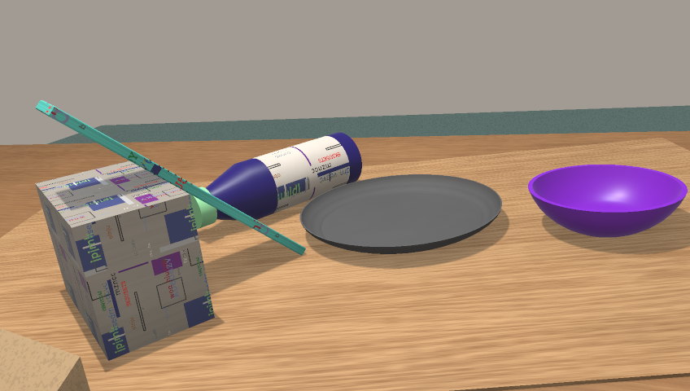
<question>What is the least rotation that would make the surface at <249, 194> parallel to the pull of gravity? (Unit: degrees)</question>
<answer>About 12 degrees</answer>
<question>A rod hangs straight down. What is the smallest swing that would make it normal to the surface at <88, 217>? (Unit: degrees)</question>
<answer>About 0 degrees</answer>
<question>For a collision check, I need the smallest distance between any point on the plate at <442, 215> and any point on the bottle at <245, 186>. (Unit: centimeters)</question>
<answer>About 1.4cm</answer>
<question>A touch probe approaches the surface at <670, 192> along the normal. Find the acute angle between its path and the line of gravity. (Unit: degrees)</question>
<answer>About 60 degrees</answer>
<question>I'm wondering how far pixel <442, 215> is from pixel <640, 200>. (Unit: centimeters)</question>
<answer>About 13.9cm</answer>
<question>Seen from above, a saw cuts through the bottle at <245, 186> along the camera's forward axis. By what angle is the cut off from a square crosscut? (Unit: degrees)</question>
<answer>About 42 degrees</answer>
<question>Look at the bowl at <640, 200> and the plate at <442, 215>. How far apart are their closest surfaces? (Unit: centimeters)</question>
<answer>About 2.1cm</answer>
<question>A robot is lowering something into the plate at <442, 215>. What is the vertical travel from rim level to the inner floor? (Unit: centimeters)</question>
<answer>About 1.2cm</answer>
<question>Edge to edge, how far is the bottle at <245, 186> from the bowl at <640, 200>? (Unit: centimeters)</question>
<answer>About 16.0cm</answer>
